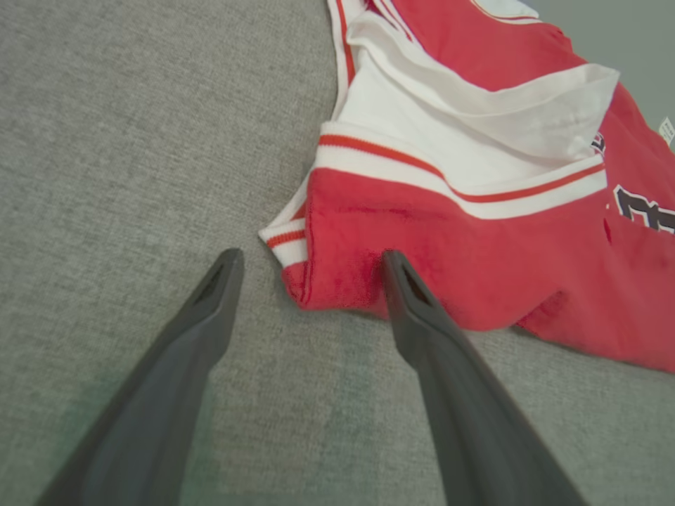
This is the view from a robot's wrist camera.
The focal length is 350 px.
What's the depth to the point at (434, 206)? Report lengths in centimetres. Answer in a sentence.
The depth of the point at (434, 206) is 12.3 cm.
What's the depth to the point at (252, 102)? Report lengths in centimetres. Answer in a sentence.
The depth of the point at (252, 102) is 12.2 cm.
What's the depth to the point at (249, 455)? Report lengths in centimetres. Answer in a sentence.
The depth of the point at (249, 455) is 9.5 cm.
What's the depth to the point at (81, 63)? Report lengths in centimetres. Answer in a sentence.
The depth of the point at (81, 63) is 9.8 cm.
